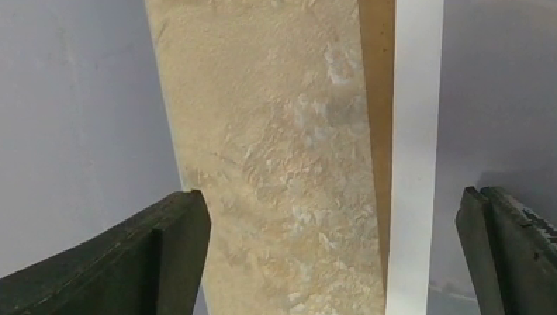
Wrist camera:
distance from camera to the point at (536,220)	0.12m
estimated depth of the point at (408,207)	0.17m
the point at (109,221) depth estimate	0.26m
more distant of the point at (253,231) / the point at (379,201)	The point at (253,231)
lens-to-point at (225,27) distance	0.19m
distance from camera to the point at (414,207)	0.17m
